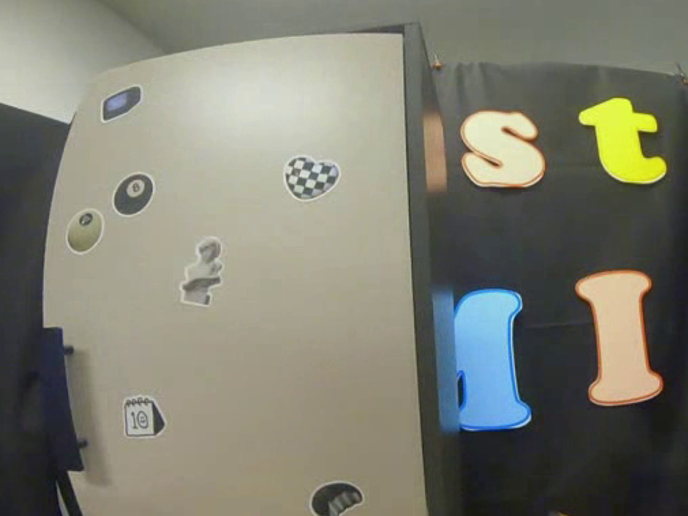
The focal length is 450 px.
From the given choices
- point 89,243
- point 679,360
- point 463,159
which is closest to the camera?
point 89,243

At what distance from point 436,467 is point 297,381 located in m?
0.140

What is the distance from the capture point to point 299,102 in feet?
1.289

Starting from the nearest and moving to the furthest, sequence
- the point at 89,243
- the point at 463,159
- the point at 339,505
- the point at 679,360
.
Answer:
the point at 339,505 → the point at 89,243 → the point at 679,360 → the point at 463,159

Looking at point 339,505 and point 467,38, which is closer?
point 339,505

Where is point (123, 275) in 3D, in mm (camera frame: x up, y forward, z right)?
(-8, 378, -212)

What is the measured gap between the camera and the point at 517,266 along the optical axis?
0.832 m

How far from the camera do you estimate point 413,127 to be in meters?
0.374

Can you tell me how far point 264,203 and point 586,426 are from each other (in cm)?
75.8

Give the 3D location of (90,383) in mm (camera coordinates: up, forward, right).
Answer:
(-120, 364, -260)

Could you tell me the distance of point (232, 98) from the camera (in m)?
0.402

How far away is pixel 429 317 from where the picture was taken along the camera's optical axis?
334 mm

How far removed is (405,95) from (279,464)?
39.0 cm

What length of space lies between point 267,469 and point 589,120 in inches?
41.77

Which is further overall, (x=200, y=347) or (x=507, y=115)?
(x=507, y=115)

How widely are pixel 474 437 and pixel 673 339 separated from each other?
1.607 ft

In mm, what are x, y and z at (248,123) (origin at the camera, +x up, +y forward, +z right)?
(148, 393, -95)

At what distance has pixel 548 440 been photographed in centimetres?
70.3

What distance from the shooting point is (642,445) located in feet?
2.117

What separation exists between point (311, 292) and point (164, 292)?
0.138 metres

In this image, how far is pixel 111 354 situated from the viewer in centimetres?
36.5

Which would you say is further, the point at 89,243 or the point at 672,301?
the point at 672,301

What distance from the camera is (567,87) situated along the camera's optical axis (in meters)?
0.950
